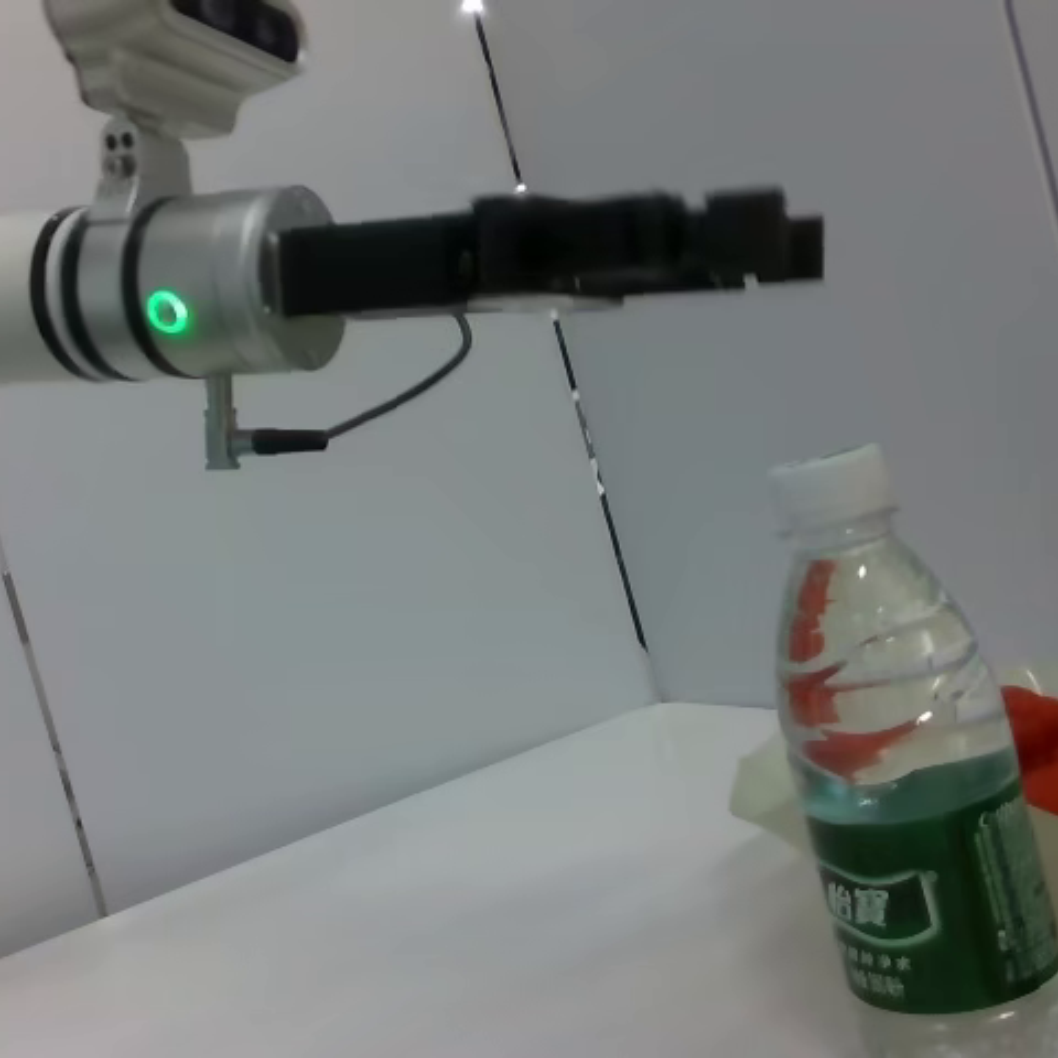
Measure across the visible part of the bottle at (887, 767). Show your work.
Actual size: about 5.8 cm
Opposite edges: (797, 789), (1013, 737)
Apparent size = sqrt((1013 - 797)^2 + (789 - 737)^2) = 222 px
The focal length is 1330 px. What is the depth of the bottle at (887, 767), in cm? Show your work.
Depth = focal length * actual size / apparent size = 1330 * 5.8 / 222 = 34.7 cm
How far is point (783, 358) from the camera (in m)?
0.753
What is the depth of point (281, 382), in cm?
85.7
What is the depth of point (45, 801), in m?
0.793
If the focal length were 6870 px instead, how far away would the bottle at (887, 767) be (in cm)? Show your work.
Depth = focal length * actual size / apparent size = 6870 * 5.8 / 222 = 179.5 cm
